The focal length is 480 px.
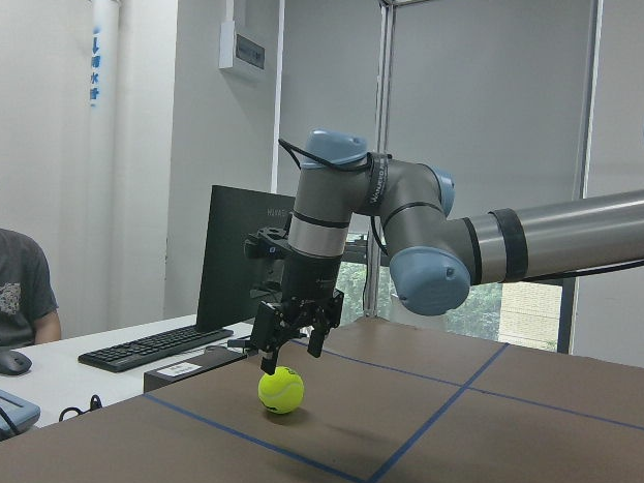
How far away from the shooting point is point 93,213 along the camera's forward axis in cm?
245.7

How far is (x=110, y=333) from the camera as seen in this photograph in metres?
1.47

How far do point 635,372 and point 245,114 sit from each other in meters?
2.33

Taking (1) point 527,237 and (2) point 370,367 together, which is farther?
(2) point 370,367

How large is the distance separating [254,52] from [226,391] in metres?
2.36

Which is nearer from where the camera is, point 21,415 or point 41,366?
point 21,415

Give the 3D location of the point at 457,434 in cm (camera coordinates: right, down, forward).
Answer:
(19.3, 27.6, 68.4)

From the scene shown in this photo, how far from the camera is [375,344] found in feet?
3.68

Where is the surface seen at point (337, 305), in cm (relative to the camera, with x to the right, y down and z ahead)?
(2.2, 9.1, 68.4)

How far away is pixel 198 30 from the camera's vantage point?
2.44m

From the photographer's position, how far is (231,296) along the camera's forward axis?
1.10 m

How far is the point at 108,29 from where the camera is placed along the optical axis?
2.38 m

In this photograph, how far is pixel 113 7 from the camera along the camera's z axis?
2.38 m

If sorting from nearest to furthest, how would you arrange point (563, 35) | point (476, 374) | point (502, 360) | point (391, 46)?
point (476, 374), point (502, 360), point (391, 46), point (563, 35)

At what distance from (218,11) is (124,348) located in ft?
6.46

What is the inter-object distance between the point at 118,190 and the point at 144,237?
0.30 m

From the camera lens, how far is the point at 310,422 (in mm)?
692

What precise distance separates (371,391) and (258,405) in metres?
0.20

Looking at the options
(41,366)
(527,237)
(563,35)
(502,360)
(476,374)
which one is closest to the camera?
(527,237)

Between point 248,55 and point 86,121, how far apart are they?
93.4cm

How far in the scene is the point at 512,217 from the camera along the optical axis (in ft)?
1.62

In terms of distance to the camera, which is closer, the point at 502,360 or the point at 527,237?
the point at 527,237

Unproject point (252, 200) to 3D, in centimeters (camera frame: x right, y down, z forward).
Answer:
(-16.5, -9.8, 114.2)
